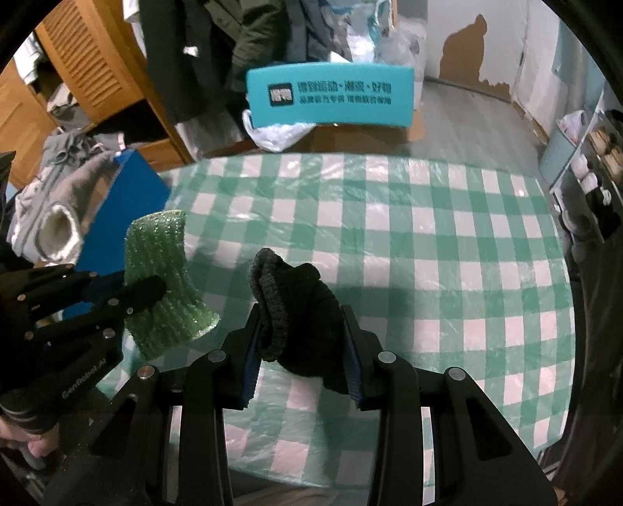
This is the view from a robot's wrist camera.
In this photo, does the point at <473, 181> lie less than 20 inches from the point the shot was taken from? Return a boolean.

True

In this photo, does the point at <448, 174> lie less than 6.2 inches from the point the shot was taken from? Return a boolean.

False

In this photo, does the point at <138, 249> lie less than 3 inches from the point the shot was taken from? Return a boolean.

False

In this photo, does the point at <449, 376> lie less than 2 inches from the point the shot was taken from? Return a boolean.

False

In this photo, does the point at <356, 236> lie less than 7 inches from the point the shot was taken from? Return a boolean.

False

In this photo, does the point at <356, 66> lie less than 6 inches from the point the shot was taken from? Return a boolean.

False

